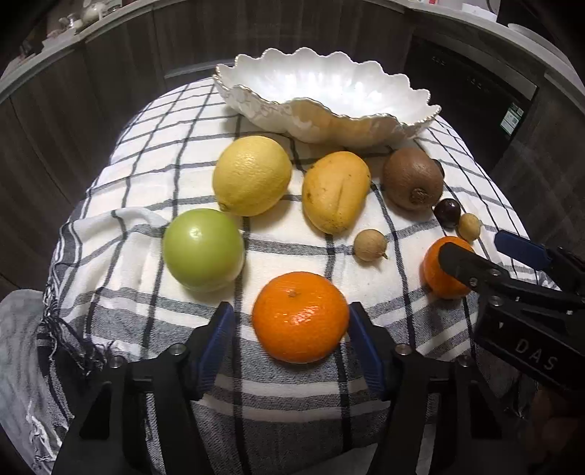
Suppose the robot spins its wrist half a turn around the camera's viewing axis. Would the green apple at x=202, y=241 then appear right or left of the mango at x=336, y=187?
Right
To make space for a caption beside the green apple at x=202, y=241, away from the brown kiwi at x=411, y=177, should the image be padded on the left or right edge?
Left
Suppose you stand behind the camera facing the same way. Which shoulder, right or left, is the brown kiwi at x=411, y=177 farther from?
Left
